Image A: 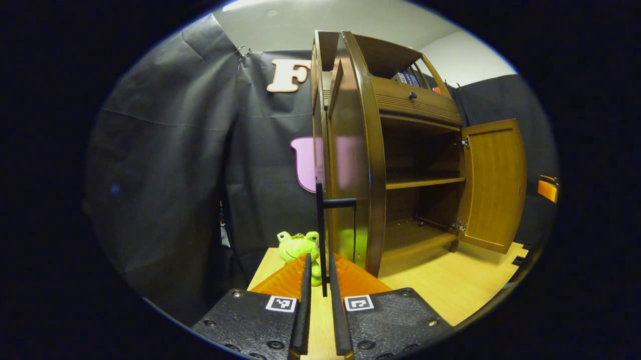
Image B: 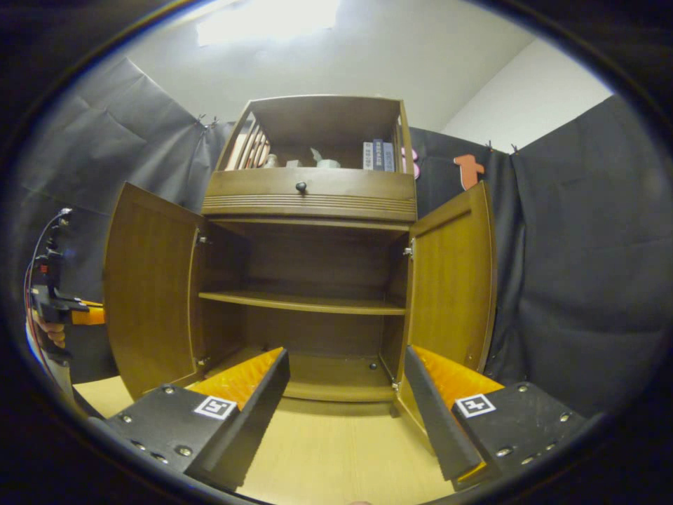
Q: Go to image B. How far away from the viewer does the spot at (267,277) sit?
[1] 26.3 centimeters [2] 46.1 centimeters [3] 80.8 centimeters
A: 3
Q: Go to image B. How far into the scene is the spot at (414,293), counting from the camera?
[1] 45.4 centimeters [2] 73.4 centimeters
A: 1
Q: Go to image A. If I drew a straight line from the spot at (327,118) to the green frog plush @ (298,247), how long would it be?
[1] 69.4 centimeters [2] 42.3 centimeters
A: 2
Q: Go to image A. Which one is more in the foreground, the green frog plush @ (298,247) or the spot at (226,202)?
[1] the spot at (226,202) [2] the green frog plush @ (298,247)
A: 2
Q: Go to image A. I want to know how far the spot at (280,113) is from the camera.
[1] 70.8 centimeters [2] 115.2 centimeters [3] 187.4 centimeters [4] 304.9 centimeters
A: 1
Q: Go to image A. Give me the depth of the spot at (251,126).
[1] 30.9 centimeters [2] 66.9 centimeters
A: 2
